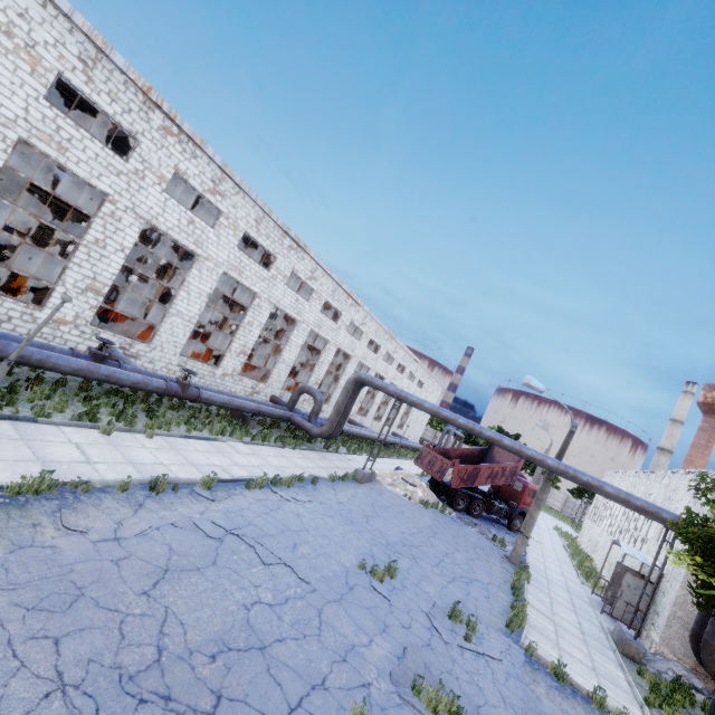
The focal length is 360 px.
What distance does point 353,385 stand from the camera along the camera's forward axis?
20.7m

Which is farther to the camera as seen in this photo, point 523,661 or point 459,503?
point 459,503

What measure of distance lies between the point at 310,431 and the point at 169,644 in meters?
15.7

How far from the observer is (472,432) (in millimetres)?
17156

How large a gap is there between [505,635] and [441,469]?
41.1ft

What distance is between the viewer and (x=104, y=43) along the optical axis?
12.3 meters

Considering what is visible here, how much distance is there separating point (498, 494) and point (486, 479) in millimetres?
4675

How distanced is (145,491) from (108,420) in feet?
11.8

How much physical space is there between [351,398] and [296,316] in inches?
309

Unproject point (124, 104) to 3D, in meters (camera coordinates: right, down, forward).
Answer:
(-8.83, -9.59, 13.55)

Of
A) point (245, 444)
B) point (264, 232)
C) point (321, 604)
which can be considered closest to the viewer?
point (321, 604)

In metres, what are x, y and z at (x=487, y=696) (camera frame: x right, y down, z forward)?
(2.60, 6.77, 7.14)

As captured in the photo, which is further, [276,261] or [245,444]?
[276,261]

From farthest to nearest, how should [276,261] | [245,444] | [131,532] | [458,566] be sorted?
1. [276,261]
2. [245,444]
3. [458,566]
4. [131,532]

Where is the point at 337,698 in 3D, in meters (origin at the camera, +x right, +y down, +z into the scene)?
(-0.30, 5.21, 5.46)

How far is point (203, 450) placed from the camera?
1274 centimetres

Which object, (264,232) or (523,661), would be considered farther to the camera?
(264,232)

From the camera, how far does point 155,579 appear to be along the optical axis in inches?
238

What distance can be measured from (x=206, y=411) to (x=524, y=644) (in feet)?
47.7

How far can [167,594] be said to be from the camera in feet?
19.1

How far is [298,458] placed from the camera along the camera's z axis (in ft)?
58.1

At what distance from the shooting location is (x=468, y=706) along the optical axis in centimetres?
655

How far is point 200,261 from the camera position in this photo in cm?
1822
